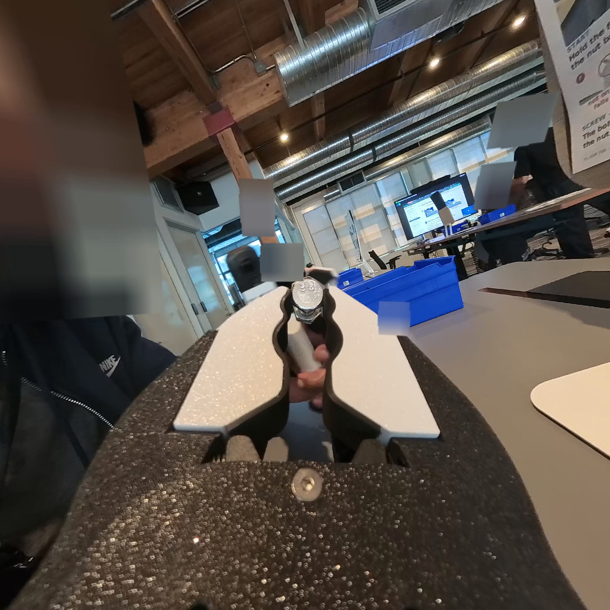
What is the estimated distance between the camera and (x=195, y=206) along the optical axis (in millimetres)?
4206

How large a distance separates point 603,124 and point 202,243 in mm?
4699

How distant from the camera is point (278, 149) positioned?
4.78 meters

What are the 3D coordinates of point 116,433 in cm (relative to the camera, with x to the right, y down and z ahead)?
(-4.5, 3.1, 6.1)

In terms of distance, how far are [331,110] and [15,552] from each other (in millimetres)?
4755

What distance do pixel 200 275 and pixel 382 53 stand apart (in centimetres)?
338.5

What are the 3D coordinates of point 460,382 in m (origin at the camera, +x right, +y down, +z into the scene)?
(0.168, 0.084, 0.278)

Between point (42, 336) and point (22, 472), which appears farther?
point (42, 336)

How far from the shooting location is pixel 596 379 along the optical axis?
0.673ft

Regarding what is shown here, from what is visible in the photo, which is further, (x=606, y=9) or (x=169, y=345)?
(x=169, y=345)

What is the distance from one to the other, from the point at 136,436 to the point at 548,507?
0.20m

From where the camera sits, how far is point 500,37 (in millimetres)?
3853

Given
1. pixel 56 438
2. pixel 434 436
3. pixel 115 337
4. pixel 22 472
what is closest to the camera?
pixel 434 436

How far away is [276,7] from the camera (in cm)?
244.8

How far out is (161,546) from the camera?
0.137ft

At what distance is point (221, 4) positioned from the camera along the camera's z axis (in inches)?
89.41

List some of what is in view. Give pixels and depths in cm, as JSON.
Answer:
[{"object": "silver bolt", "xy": [307, 294], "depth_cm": 13.1}, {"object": "dark mat", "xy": [577, 287], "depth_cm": 38.7}, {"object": "hex nut", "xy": [307, 315], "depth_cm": 14.1}, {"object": "dark jacket", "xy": [66, 396], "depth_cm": 30.0}]

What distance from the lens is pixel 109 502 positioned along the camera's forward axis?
0.05 meters
